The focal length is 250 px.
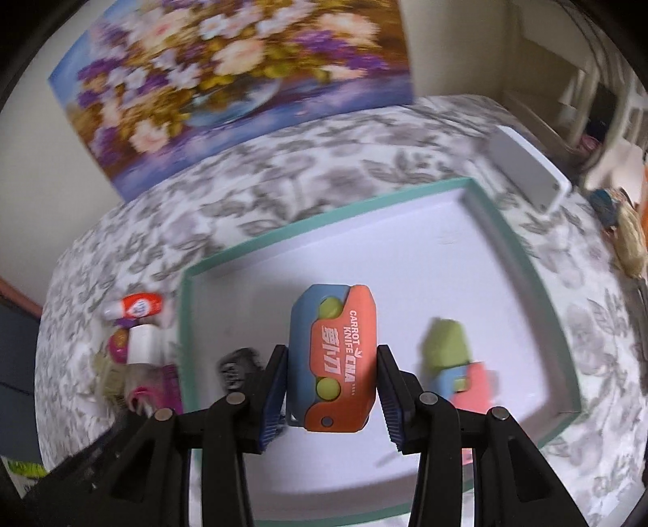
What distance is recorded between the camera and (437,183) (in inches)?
7.70

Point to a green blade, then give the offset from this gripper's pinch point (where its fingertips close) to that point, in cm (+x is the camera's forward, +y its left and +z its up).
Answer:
(446,344), offset (2.5, -8.0, -0.4)

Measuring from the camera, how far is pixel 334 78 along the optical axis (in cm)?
27.2

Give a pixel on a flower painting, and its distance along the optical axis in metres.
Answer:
(243,81), 0.258 metres

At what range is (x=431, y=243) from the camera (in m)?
0.203

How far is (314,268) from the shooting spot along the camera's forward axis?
215 mm

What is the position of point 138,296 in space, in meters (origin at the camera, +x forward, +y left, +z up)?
(0.211, 0.204, -0.012)

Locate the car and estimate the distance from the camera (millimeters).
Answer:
(237,367), 164 millimeters

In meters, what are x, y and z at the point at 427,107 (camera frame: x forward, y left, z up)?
(0.301, -0.159, 0.286)

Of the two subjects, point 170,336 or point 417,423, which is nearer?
point 417,423

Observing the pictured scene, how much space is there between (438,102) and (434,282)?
0.339 meters

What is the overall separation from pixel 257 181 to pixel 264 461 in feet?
0.995

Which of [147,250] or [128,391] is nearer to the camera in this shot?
[128,391]

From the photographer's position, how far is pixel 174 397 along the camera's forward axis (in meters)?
0.187

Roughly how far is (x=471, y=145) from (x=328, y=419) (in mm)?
340

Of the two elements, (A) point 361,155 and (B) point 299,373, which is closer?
(B) point 299,373

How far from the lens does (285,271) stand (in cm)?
22.0

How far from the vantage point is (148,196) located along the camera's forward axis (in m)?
0.358

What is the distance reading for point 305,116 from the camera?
32.3 centimetres
